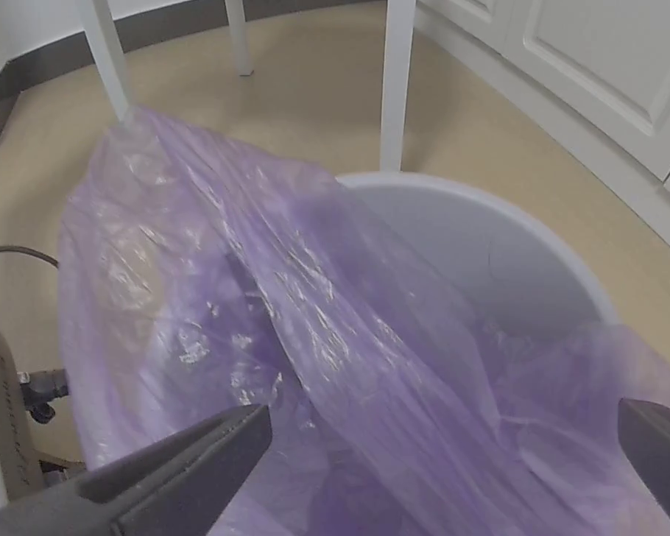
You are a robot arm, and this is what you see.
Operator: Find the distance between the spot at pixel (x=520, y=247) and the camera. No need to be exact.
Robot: 21 cm
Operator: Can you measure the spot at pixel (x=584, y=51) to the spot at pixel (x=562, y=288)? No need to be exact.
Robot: 49 cm
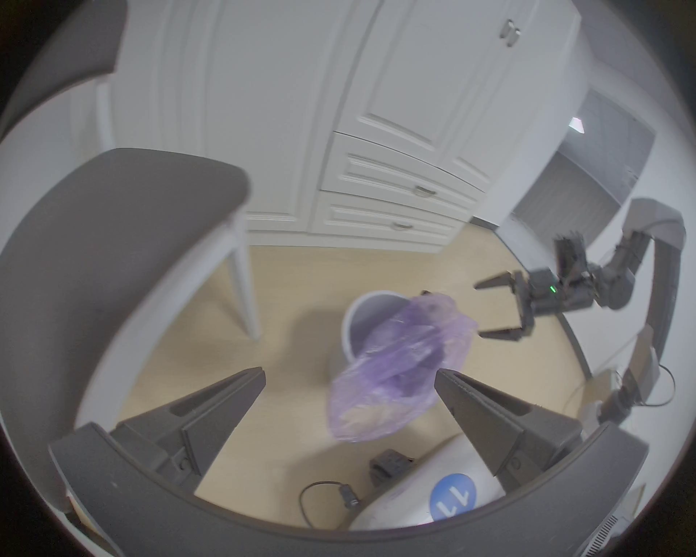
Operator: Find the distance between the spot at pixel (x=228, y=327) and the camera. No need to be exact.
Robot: 47 cm
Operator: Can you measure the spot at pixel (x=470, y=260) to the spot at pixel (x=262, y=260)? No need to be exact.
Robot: 130 cm
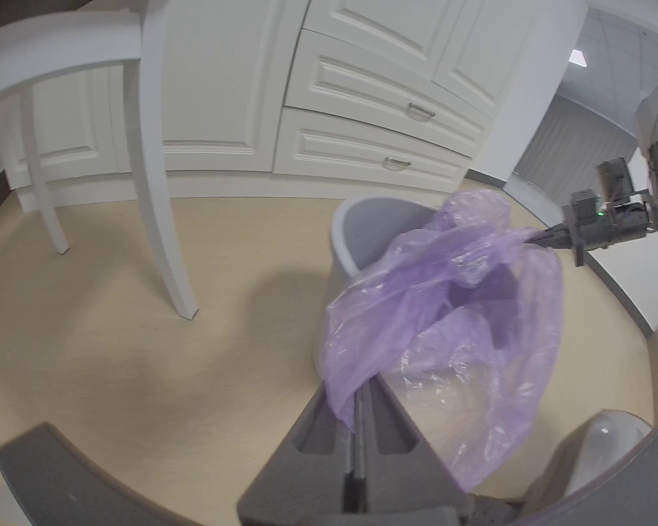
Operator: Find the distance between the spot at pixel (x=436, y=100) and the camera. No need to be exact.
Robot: 54 cm
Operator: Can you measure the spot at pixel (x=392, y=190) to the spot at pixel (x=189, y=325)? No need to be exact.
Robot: 74 cm
